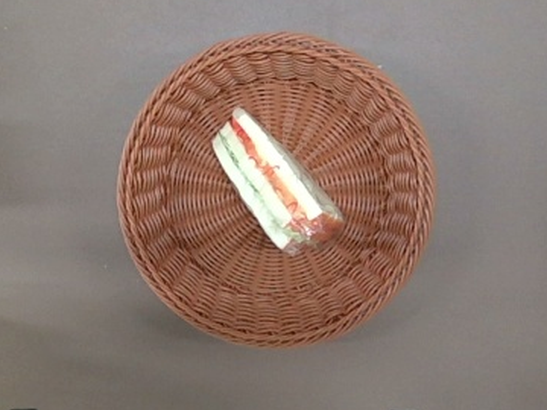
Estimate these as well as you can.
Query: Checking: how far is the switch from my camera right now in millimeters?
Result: No switch in this image
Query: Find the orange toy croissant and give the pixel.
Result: Not in view
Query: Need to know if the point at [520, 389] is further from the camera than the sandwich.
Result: Yes
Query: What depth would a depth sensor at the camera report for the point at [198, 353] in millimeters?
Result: 626
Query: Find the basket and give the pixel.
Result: [170, 263]
